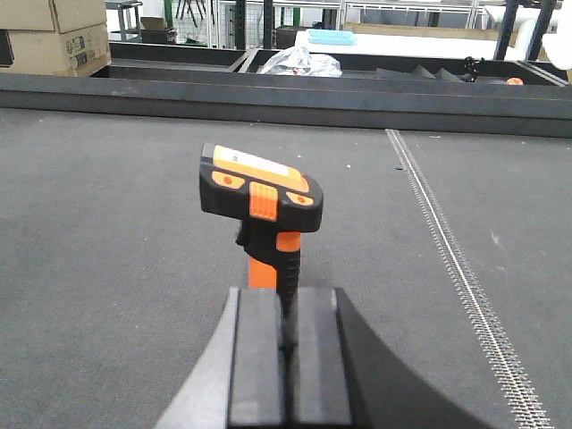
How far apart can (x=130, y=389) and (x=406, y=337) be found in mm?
252

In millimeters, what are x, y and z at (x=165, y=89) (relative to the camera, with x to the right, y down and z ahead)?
(-249, -237, 944)

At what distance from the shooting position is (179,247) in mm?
548

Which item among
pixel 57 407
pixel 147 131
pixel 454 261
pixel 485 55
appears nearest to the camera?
pixel 57 407

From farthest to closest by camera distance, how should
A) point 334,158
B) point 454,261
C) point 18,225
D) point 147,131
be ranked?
point 147,131 > point 334,158 > point 18,225 > point 454,261

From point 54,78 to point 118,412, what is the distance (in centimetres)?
81.7

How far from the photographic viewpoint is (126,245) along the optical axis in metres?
0.55

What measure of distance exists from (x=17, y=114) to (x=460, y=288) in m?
0.93

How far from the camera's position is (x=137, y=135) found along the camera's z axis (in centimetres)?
87.4

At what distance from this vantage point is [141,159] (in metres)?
0.78

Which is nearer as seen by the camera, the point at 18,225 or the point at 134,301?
the point at 134,301

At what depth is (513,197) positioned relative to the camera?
691 millimetres

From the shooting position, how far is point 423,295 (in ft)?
1.59

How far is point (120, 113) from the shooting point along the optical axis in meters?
0.98

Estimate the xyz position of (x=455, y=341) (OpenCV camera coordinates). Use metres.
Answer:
(0.164, 0.134, 0.427)

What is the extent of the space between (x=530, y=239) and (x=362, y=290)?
10.38 inches

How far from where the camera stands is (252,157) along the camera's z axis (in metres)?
0.35

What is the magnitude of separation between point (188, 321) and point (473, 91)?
39.97 inches

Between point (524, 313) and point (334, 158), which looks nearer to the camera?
point (524, 313)

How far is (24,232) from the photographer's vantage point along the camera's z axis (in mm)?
566

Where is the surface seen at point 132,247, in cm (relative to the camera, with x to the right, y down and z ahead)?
(-18.4, 5.6, 54.5)

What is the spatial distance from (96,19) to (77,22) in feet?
0.37

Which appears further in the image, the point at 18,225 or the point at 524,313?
the point at 18,225
